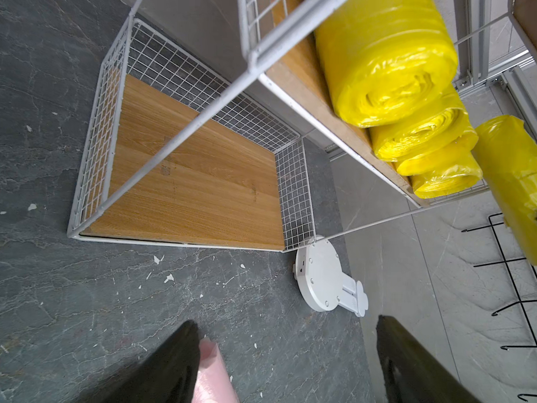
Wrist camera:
Identify whether the end effector should move up or down in the wrist image to point at the pink roll near 214,389. Answer in a sentence.
Answer: In the camera picture, the jaws need to travel toward the pink roll near 214,389 by going down.
please estimate depth for the pink roll near 214,389
I need it in mm. Answer in a sentence.
Answer: The distance between the lens and the pink roll near 214,389 is 232 mm.
which way to nudge the arm for the pink roll near 214,389, left or right
Answer in a sentence.
Answer: To grasp the pink roll near 214,389, the jaws have to slide left.
